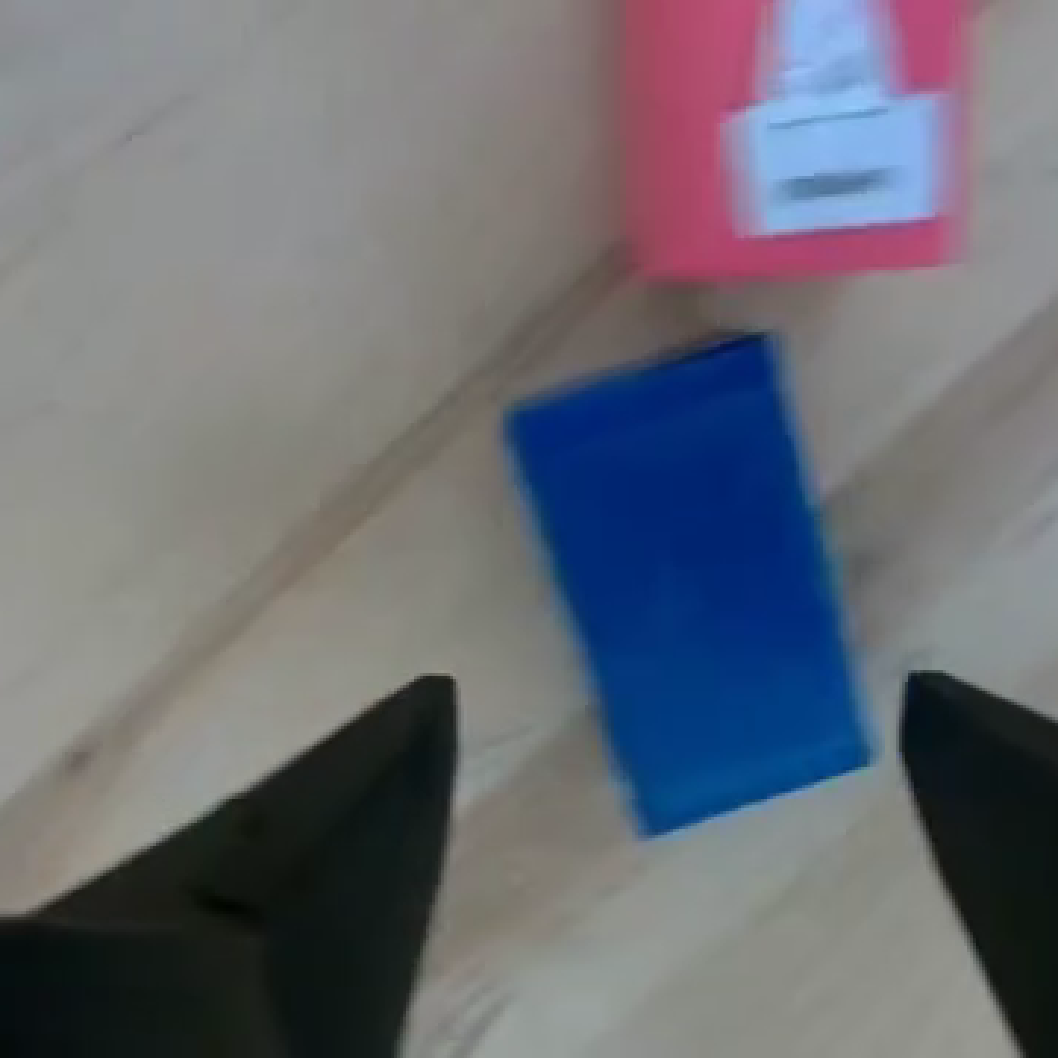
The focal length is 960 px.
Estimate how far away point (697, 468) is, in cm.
11.8
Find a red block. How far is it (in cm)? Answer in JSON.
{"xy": [794, 133], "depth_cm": 9.5}
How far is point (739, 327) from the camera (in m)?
0.14
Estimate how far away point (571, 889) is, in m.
0.16
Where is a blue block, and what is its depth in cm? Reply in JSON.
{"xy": [689, 583], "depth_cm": 12.3}
